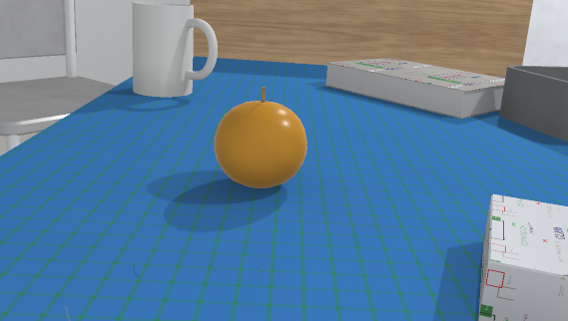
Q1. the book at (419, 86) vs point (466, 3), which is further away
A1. Point (466, 3).

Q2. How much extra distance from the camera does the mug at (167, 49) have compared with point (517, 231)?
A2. 0.356 m.

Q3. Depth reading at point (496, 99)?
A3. 0.673 m.

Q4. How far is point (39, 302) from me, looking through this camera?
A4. 0.243 m.

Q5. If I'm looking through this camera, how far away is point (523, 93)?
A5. 0.608 m.

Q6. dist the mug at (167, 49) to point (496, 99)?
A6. 0.389 m.

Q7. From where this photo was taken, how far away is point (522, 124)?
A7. 0.612 m.

